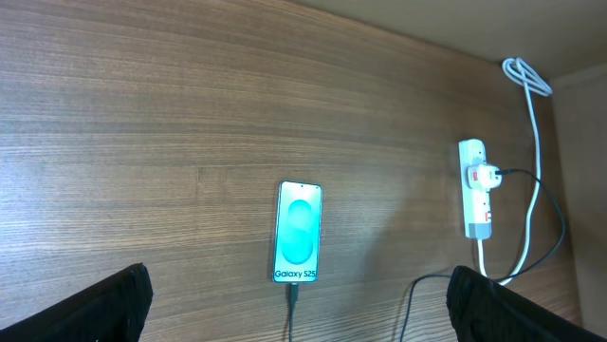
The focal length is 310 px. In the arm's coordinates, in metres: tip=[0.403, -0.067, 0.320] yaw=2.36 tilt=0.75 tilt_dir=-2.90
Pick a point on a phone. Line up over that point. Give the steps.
Phone: at (300, 196)
Going straight down, the gripper lands at: (189, 236)
Gap right in the image: about 0.153 m
Gap up in the image: about 0.059 m
Image right, in the arm's axes = (cos(yaw), sin(yaw)) = (cos(2.36), sin(2.36)) = (-0.710, 0.704)
Image up, in the arm's axes = (-sin(yaw), cos(yaw)) = (-0.704, -0.710)
Move = gap right * image right + gap up * image up = 0.153 * (-0.710, 0.704) + 0.059 * (-0.704, -0.710) = (-0.150, 0.066) m
Target = tip + move = (0.403, -0.067) + (-0.150, 0.066) = (0.253, -0.001) m
Distance to move = sqrt((-0.150)^2 + 0.066^2) = 0.164 m
Lined up already (within 0.02 m)? 0.164 >= 0.02, so no
